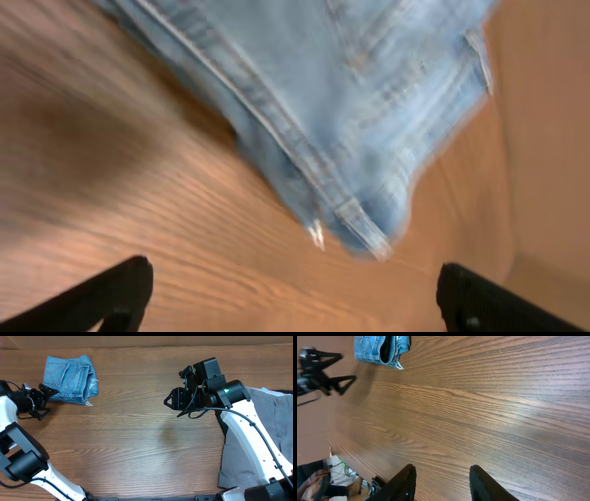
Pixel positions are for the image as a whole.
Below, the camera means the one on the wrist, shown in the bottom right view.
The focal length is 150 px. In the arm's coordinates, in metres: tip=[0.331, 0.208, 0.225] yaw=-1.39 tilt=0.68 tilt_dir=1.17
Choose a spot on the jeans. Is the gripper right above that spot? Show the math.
Jeans: at (382, 347)
Going straight down, the gripper lands at: (510, 428)
Gap right in the picture ~ -0.334 m
Gap up in the picture ~ 0.207 m
Picture right, in the arm's axes = (cos(yaw), sin(yaw)) = (cos(-1.39), sin(-1.39)) = (0.180, -0.984)
Picture up, in the arm's axes = (-sin(yaw), cos(yaw)) = (0.984, 0.180)
Move = gap right * picture right + gap up * picture up = -0.334 * (0.180, -0.984) + 0.207 * (0.984, 0.180) = (0.144, 0.366) m
Goal = tip + move = (0.331, 0.208) + (0.144, 0.366) = (0.475, 0.574) m
Distance to move = sqrt(0.144**2 + 0.366**2) = 0.393 m
Lined up (within 0.02 m)? 0.393 >= 0.02, so no
